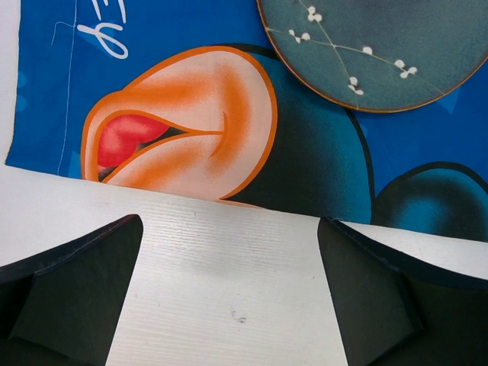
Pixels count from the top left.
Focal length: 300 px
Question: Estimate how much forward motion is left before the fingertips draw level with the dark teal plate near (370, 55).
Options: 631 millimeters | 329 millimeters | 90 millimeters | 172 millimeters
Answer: 172 millimeters

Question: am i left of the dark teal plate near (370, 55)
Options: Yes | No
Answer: Yes

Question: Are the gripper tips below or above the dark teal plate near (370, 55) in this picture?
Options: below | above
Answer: below

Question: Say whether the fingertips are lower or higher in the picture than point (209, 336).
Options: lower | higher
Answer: higher

